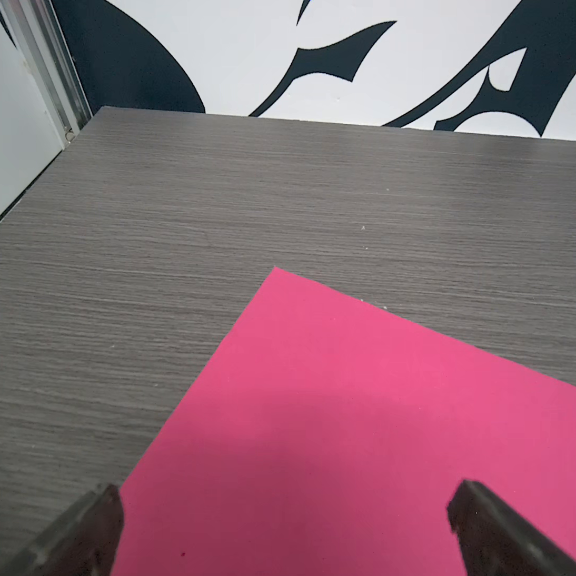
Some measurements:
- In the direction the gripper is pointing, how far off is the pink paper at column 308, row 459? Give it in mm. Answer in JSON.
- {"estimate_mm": 52}
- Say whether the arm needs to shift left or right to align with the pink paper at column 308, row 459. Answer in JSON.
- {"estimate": "right"}
